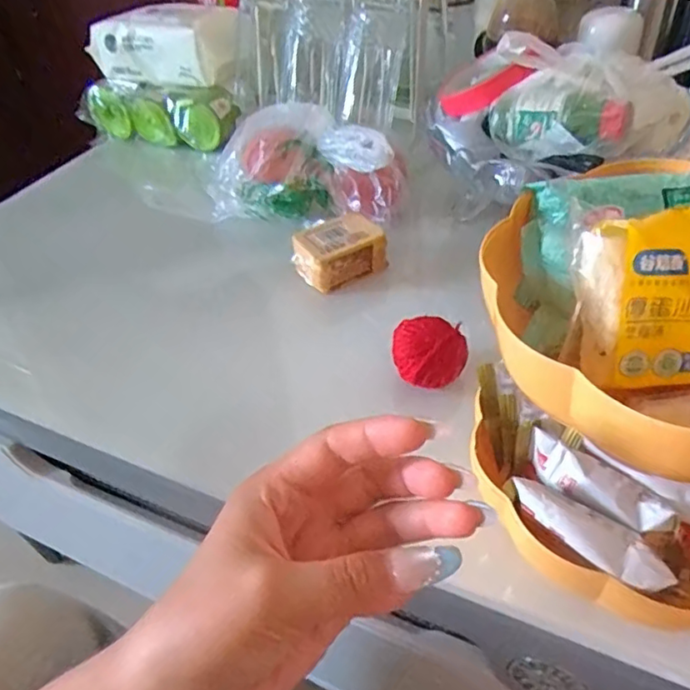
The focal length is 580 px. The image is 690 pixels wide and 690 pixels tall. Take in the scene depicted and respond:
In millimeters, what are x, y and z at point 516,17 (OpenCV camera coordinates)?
(186, -357, 641)

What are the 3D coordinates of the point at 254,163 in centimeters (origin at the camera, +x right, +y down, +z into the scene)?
(-8.9, -17.9, 57.3)

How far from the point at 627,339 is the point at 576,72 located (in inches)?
12.18

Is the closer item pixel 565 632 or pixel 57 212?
pixel 565 632

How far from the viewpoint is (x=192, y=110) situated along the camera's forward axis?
71.1 cm

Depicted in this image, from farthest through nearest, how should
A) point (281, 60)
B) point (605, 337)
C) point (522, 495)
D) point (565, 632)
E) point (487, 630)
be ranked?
point (281, 60) → point (487, 630) → point (565, 632) → point (522, 495) → point (605, 337)

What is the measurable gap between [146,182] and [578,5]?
589 mm

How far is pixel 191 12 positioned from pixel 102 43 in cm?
15.4

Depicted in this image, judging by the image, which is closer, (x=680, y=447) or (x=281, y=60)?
(x=680, y=447)

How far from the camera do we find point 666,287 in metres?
0.22

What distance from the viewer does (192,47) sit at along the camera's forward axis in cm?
69.4

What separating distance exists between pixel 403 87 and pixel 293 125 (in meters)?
0.20

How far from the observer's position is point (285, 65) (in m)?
0.66

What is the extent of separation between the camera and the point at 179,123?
0.72 m

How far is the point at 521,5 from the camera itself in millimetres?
637

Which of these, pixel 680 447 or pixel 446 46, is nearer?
pixel 680 447

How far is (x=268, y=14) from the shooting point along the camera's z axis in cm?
63.6

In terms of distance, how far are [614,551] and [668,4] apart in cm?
61.9

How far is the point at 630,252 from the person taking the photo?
21.9cm

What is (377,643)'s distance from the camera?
524mm

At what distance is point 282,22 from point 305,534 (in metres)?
0.59

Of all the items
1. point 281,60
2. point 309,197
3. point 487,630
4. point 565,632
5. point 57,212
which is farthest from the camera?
point 57,212

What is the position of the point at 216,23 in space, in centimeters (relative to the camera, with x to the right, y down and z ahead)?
(-15.1, -37.6, 67.9)
